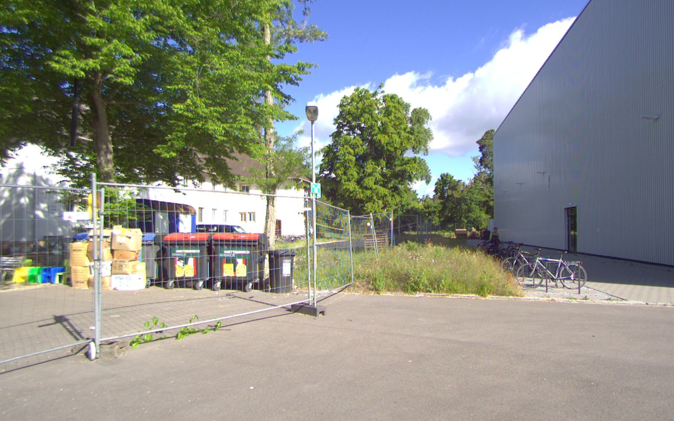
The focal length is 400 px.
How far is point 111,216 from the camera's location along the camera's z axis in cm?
1224

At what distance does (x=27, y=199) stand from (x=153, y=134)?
14747 millimetres

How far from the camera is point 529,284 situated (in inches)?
442

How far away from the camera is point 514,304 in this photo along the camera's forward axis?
26.7 ft

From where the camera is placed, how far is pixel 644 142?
17969 millimetres

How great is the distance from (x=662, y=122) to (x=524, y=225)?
23.1 m

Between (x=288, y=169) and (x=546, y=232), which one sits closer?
(x=288, y=169)

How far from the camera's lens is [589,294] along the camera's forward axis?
9.37 metres

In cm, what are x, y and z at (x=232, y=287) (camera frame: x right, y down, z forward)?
(-270, 190, 1019)

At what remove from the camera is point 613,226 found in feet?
66.0

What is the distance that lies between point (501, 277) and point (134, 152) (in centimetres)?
1245

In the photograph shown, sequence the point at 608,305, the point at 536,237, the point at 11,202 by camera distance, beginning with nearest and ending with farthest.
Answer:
1. the point at 608,305
2. the point at 11,202
3. the point at 536,237

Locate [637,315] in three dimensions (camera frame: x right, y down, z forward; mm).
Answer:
(5187, 1747, 7057)

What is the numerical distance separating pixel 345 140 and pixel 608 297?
136 feet

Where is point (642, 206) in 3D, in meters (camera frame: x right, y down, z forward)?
(13.42, -0.15, 18.07)

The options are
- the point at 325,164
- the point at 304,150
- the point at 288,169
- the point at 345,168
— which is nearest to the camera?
the point at 304,150

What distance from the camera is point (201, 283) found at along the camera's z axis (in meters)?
10.8

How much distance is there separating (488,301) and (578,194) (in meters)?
20.9

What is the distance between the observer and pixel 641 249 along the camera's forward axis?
1814 cm

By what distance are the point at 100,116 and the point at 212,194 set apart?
33.9 metres

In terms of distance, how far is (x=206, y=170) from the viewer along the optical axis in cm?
1459

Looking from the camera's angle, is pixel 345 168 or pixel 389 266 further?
pixel 345 168

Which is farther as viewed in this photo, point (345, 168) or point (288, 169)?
point (345, 168)
